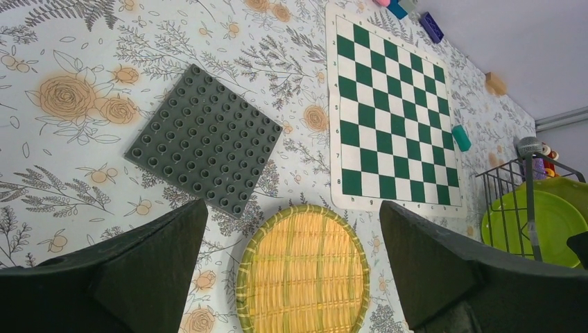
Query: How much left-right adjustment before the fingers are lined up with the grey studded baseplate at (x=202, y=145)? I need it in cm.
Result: Looks like 9.5cm left.
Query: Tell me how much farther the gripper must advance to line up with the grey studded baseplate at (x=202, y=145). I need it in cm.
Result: Approx. 13.9cm.
